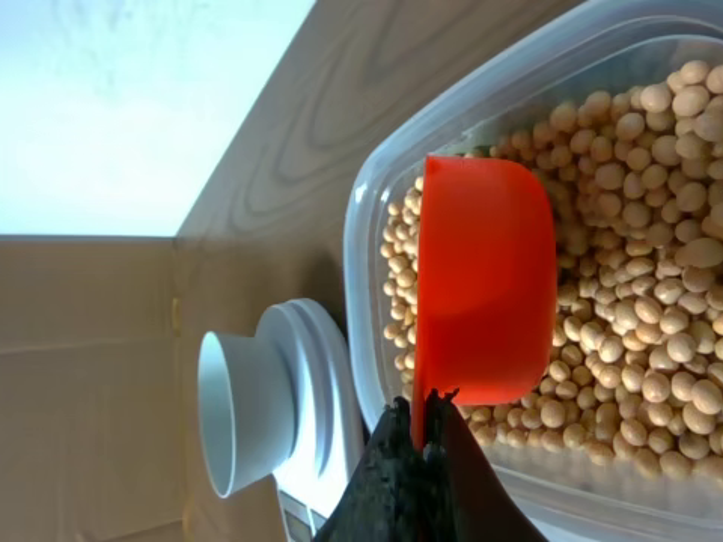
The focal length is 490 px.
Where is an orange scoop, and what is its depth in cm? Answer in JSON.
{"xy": [487, 235], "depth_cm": 10.9}
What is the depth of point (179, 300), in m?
1.028
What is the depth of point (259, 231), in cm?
54.1
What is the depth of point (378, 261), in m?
0.192
